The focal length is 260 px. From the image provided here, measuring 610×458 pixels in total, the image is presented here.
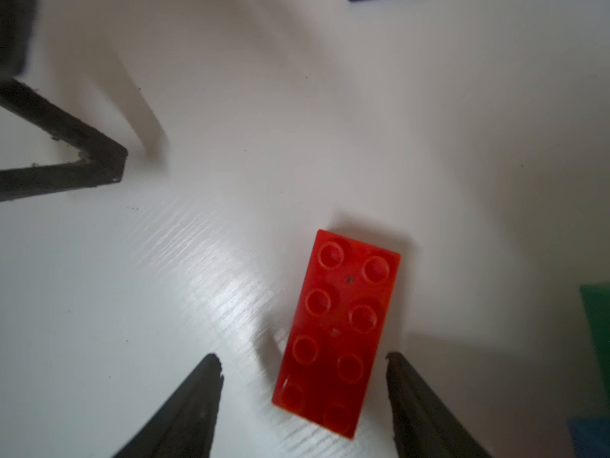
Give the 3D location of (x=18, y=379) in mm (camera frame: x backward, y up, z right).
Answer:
(-133, -75, -153)

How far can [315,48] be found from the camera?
12.5 cm

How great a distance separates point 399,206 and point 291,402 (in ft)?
0.286

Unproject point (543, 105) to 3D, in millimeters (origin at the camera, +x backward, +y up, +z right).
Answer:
(-110, 48, 100)

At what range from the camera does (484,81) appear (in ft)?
0.374

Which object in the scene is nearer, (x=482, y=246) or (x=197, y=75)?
(x=482, y=246)

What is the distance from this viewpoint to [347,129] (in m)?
0.119

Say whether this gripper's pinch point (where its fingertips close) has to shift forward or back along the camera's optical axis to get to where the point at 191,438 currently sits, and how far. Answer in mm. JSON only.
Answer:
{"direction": "back", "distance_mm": 18}

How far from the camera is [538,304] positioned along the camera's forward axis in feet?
0.346

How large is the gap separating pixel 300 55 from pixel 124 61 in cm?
10.0

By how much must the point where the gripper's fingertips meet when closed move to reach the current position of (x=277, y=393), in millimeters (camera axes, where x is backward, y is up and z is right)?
(-7, -12, -9)

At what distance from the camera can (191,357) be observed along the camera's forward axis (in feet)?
0.401

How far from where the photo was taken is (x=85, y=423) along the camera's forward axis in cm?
12.5

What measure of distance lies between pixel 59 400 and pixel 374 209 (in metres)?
0.181

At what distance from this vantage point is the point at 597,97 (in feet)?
0.354

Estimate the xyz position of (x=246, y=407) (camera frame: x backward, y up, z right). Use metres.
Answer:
(-0.118, -0.076, -0.027)

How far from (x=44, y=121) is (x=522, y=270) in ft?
0.656

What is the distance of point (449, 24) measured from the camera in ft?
0.386

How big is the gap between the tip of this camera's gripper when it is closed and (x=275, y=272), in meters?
0.040

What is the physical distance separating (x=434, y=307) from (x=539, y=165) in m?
0.070

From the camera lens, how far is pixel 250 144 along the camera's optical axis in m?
0.125

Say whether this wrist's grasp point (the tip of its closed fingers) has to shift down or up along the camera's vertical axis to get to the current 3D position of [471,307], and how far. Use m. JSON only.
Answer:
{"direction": "up", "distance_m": 0.019}

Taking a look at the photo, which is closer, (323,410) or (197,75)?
(323,410)

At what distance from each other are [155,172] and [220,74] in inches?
2.29

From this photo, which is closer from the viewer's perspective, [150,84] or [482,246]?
[482,246]
